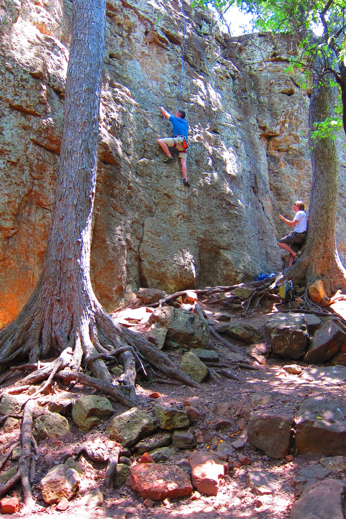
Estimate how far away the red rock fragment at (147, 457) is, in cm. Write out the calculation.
Endpoints: (139, 461), (154, 461)
Real size ≈ 13.0 cm
Apparent size = 154 - 139 = 15 px
Focal length ≈ 350 px
Depth = focal length · real size / apparent size = 350 · 13.0 / 15 = 303.3 cm
